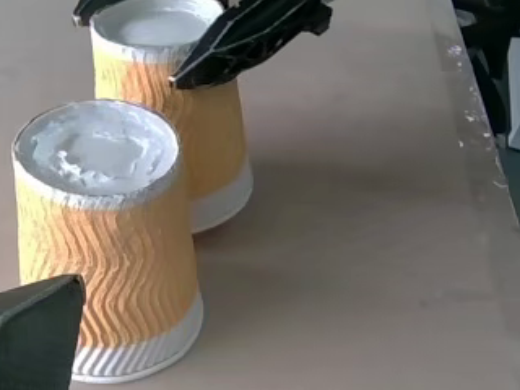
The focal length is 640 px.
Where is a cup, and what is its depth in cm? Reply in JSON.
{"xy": [98, 171], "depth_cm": 20.6}
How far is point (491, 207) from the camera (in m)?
0.33
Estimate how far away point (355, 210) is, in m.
0.32
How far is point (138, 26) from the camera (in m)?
0.25
